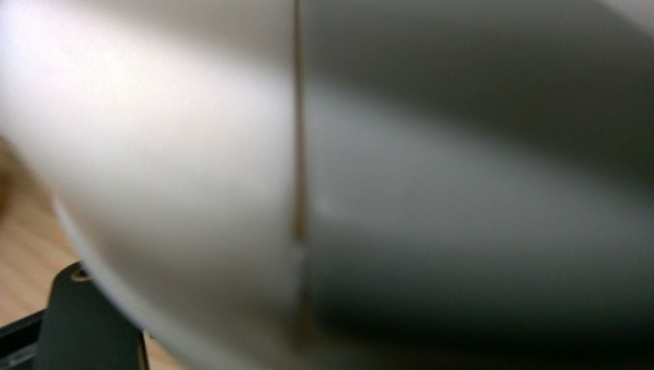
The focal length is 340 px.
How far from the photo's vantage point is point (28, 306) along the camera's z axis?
0.151 metres

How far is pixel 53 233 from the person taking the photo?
0.175 metres

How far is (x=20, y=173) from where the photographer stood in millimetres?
204

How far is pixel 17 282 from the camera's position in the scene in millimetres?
159

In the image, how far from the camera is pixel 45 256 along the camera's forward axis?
0.167 metres

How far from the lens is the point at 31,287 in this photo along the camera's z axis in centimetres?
15.7
